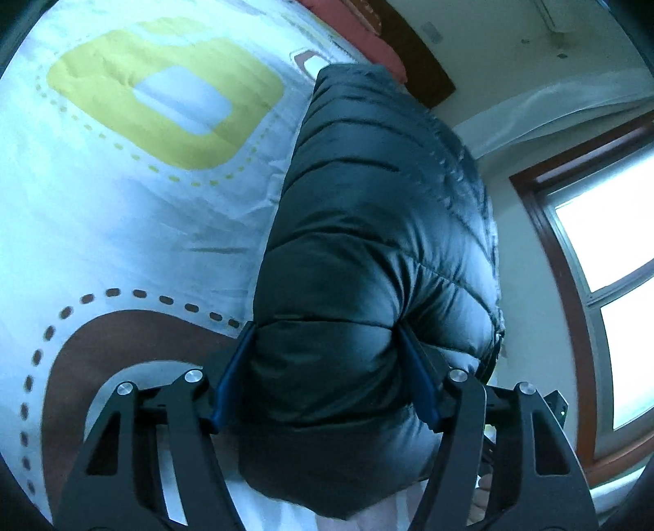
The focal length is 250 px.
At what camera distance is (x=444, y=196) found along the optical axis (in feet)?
0.422

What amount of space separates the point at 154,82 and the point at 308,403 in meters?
0.200

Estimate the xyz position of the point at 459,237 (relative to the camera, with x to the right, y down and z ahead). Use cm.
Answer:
(7.3, -1.6, 12.5)

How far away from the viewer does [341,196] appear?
4.16 inches

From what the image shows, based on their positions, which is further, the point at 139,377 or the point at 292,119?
the point at 292,119

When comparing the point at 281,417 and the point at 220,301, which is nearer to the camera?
the point at 281,417

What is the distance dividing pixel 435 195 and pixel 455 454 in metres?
0.119

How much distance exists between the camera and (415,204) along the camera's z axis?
0.111 metres

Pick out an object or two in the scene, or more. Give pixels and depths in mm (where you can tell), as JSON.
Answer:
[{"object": "glossy black quilted puffer jacket", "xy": [368, 244], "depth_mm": 96}, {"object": "wood-framed window", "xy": [604, 261]}]

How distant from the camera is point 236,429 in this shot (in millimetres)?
86

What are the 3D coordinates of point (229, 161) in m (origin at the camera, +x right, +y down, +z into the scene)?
(-0.060, -0.064, 0.139)

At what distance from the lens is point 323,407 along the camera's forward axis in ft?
0.256

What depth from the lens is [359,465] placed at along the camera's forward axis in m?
0.073

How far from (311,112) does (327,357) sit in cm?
18.1

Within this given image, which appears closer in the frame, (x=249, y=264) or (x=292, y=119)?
(x=249, y=264)

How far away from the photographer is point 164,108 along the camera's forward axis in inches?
4.22

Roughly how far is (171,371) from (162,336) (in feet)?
0.046

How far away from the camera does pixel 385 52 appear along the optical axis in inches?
35.49
